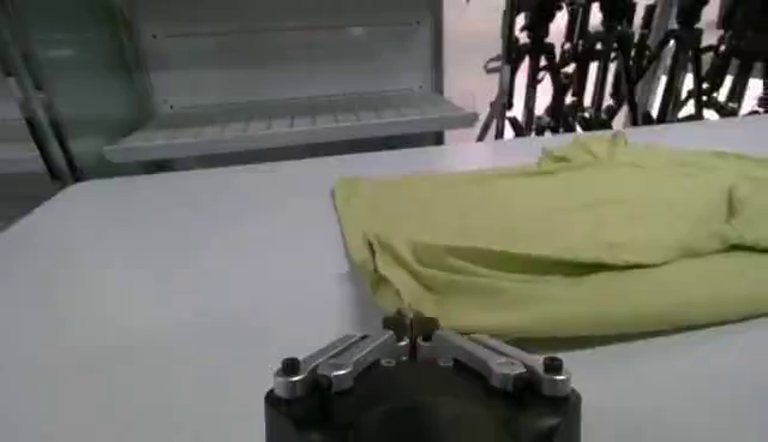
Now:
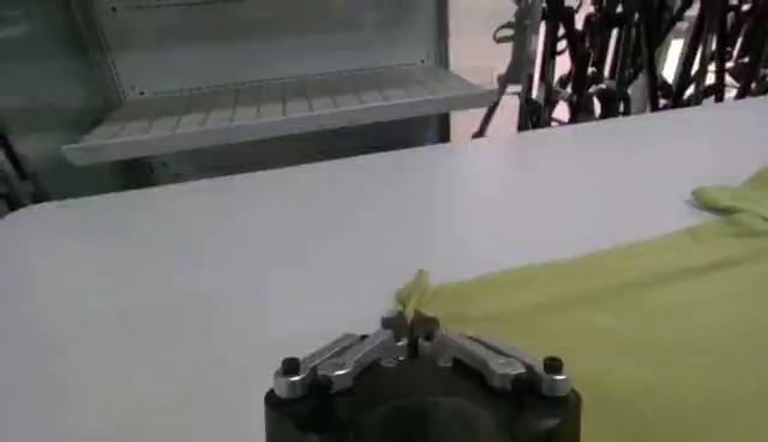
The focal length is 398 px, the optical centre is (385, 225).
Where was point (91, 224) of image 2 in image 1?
[129, 193]
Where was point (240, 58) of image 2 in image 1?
[258, 80]
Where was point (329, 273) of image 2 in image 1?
[291, 224]
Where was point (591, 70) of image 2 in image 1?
[571, 99]
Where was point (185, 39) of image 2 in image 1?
[212, 62]
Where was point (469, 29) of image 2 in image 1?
[464, 60]
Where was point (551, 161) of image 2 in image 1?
[483, 162]
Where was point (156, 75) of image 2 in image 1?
[185, 92]
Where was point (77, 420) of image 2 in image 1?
[119, 288]
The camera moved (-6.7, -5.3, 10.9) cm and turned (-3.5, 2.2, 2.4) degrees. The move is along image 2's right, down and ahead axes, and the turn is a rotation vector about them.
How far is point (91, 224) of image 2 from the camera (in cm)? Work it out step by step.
Match in image 1: (129, 193)
Lens distortion: small
Corrected for the turn = (129, 193) rotated by (3.5, -2.2, -2.4) degrees = (103, 179)
Shift in y = 179 - 224 = -45 px
Pixels from centre = 179 - 225 = -46 px
Depth = (focal length · move down - pixels from centre · move ahead) / shift = (398 · (-5.3) - (-46) · 10.9) / (-45) = (-2109.4 - (-501.4)) / (-45) = -1608 / (-45) = 35.7 cm
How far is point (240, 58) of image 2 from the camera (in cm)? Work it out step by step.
Match in image 1: (258, 80)
Lens distortion: small
Corrected for the turn = (258, 80) rotated by (3.5, -2.2, -2.4) degrees = (231, 56)
Shift in x = 231 - 240 = -9 px, too small to triangulate
Estimated depth ≈ 106.4 cm
